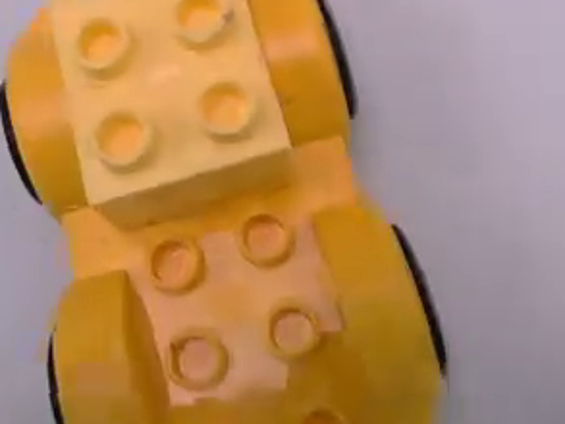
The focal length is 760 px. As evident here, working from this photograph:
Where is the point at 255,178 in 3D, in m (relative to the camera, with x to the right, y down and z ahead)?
(-0.004, -0.005, 0.119)

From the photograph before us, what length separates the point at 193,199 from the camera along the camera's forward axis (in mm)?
120

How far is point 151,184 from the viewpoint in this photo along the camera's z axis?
111 millimetres

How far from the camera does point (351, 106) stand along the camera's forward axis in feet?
0.449

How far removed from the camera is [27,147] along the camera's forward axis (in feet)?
0.402

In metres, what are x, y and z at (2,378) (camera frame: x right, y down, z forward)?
(-0.053, 0.031, 0.145)

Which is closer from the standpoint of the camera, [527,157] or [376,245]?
[376,245]

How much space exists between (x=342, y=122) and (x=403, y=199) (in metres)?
0.027

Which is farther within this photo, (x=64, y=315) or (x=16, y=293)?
(x=16, y=293)

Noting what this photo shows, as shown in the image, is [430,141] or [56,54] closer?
[56,54]

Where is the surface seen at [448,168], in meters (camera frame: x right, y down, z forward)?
(0.032, -0.009, 0.149)

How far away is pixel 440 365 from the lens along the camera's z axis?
118mm

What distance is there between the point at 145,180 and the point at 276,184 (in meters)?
0.023

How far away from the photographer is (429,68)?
15.5 cm

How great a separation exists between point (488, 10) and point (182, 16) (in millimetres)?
72

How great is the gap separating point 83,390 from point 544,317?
82mm

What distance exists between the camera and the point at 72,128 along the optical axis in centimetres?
12.0

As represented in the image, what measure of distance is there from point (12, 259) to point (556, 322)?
10.4cm

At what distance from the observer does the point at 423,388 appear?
115 mm

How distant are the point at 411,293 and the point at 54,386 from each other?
5.6cm

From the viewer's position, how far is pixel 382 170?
15.0 centimetres
